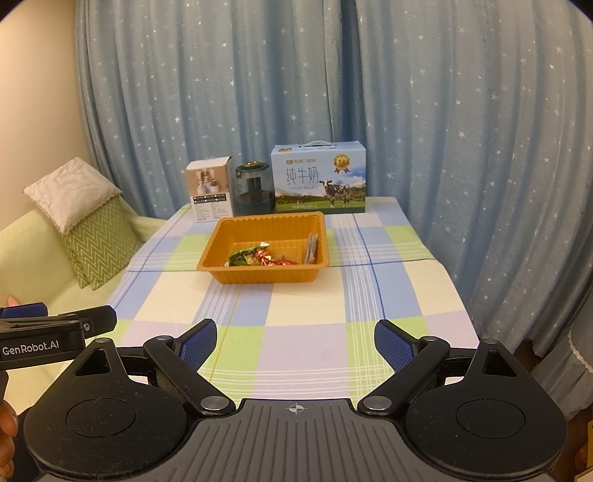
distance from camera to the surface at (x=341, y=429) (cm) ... 4.9
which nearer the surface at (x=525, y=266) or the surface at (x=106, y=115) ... surface at (x=525, y=266)
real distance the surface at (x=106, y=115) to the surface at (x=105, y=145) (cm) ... 20.1
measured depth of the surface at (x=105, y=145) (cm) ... 130.3
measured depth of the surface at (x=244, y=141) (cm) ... 107.1
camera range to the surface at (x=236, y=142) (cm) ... 107.3
